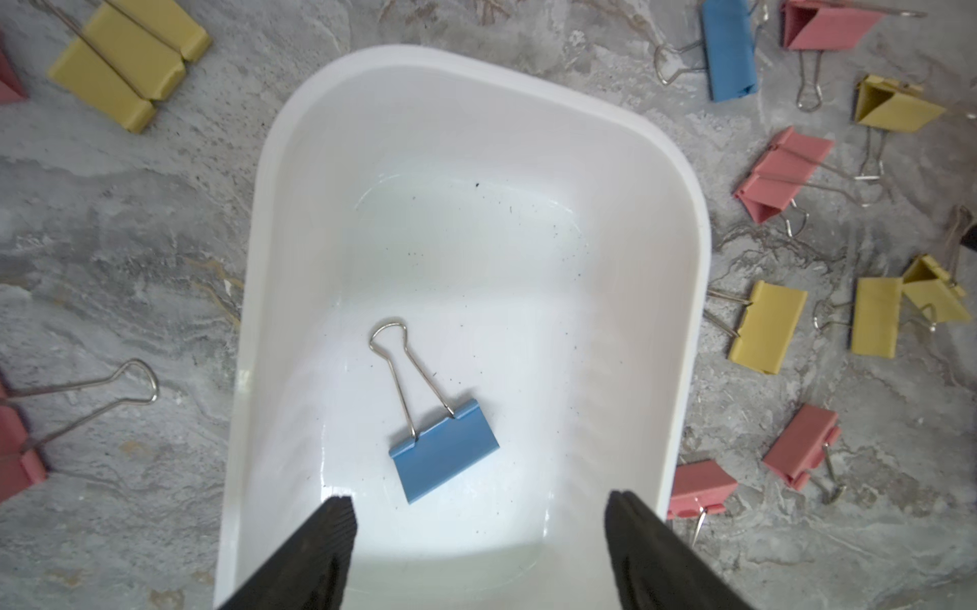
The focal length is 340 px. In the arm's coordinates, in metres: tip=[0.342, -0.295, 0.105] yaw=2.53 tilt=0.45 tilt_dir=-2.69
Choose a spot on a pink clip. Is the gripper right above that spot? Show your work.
Pink clip: at (795, 454)
Spot straight below the gripper: (442, 401)
Error right in the image ≈ 0.234 m
Error up in the image ≈ -0.047 m
Image right, in the arm's axes = (cos(yaw), sin(yaw)) = (cos(2.53), sin(2.53)) = (-0.819, 0.574)
Image up, in the arm's axes = (-sin(yaw), cos(yaw)) = (-0.574, -0.819)
Move = error right × image right + error up × image up = 0.234 × (-0.819, 0.574) + (-0.047) × (-0.574, -0.819) = (-0.165, 0.173) m
New position = tip + move = (0.342, -0.295) + (-0.165, 0.173) = (0.177, -0.122) m
Distance to move = √((-0.165)² + 0.173²) = 0.239 m
Lined up (within 0.02 m)? 0.239 ≥ 0.02, so no
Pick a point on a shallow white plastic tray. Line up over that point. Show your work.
Shallow white plastic tray: at (469, 202)
Spot straight below the gripper: (442, 401)
Error right in the image ≈ 0.013 m
Error up in the image ≈ 0.096 m
Image right, in the arm's axes = (cos(yaw), sin(yaw)) = (cos(2.53), sin(2.53)) = (-0.819, 0.574)
Image up, in the arm's axes = (-sin(yaw), cos(yaw)) = (-0.574, -0.819)
Move = error right × image right + error up × image up = 0.013 × (-0.819, 0.574) + 0.096 × (-0.574, -0.819) = (-0.066, -0.071) m
New position = tip + move = (0.342, -0.295) + (-0.066, -0.071) = (0.276, -0.366) m
Distance to move = √((-0.066)² + (-0.071)²) = 0.097 m
Lined up before the move (within 0.02 m)? 0.097 ≥ 0.02, so no
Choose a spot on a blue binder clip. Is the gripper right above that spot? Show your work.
Blue binder clip: at (727, 36)
Spot straight below the gripper: (442, 401)
Error right in the image ≈ 0.155 m
Error up in the image ≈ 0.183 m
Image right, in the arm's axes = (cos(yaw), sin(yaw)) = (cos(2.53), sin(2.53)) = (-0.819, 0.574)
Image up, in the arm's axes = (-sin(yaw), cos(yaw)) = (-0.574, -0.819)
Move = error right × image right + error up × image up = 0.155 × (-0.819, 0.574) + 0.183 × (-0.574, -0.819) = (-0.232, -0.061) m
New position = tip + move = (0.342, -0.295) + (-0.232, -0.061) = (0.110, -0.356) m
Distance to move = √((-0.232)² + (-0.061)²) = 0.240 m
Lined up (within 0.02 m)? 0.240 ≥ 0.02, so no
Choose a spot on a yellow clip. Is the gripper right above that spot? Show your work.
Yellow clip: at (775, 308)
Spot straight below the gripper: (442, 401)
Error right in the image ≈ 0.202 m
Error up in the image ≈ 0.044 m
Image right, in the arm's axes = (cos(yaw), sin(yaw)) = (cos(2.53), sin(2.53)) = (-0.819, 0.574)
Image up, in the arm's axes = (-sin(yaw), cos(yaw)) = (-0.574, -0.819)
Move = error right × image right + error up × image up = 0.202 × (-0.819, 0.574) + 0.044 × (-0.574, -0.819) = (-0.191, 0.080) m
New position = tip + move = (0.342, -0.295) + (-0.191, 0.080) = (0.151, -0.215) m
Distance to move = √((-0.191)² + 0.080²) = 0.207 m
Lined up (within 0.02 m)? 0.207 ≥ 0.02, so no
